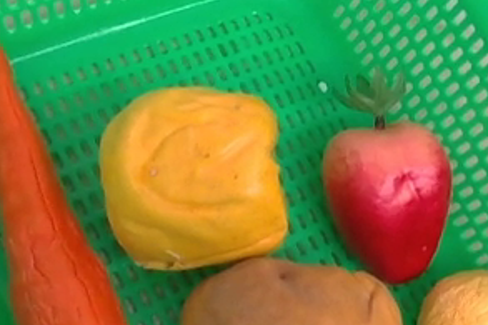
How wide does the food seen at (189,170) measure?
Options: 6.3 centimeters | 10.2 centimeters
6.3 centimeters
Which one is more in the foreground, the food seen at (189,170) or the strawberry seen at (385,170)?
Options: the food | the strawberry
the food
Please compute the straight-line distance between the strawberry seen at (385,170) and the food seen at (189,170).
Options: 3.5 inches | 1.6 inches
3.5 inches
